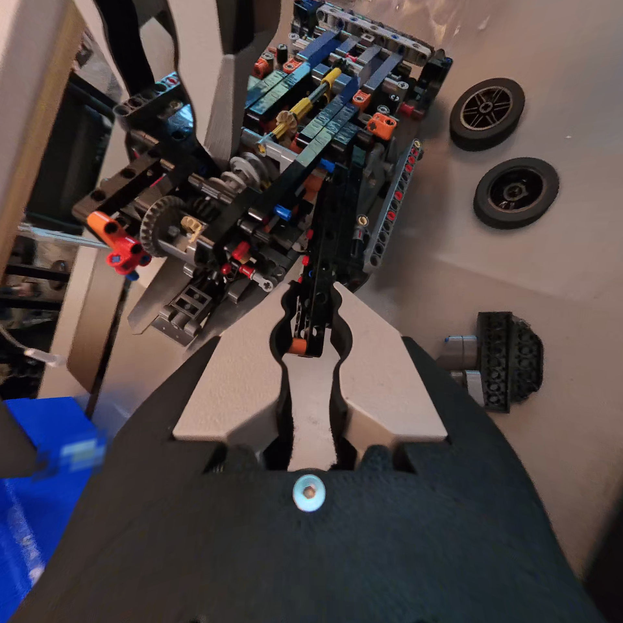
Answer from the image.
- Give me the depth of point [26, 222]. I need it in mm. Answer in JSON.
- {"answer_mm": 860}
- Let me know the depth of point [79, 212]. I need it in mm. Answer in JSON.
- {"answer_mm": 105}
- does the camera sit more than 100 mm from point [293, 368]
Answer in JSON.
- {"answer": true}
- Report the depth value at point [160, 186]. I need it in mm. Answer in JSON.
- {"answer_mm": 114}
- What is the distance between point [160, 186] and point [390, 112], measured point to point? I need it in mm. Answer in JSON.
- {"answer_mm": 139}
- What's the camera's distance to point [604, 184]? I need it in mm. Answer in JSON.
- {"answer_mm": 158}
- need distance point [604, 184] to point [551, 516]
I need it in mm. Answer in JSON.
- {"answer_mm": 201}
